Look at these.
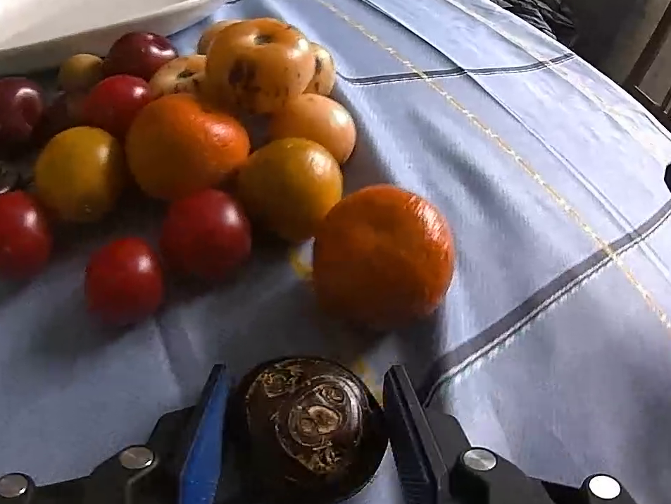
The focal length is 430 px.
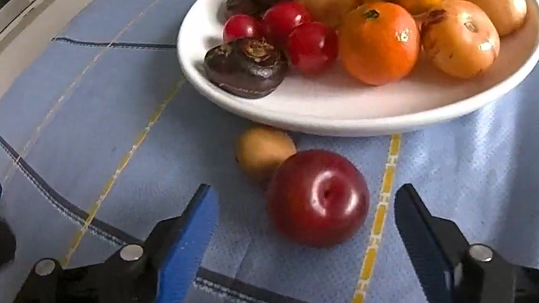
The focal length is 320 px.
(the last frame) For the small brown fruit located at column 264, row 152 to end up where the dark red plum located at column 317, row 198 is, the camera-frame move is 0.9 in right, 0.5 in down and 1.1 in back.
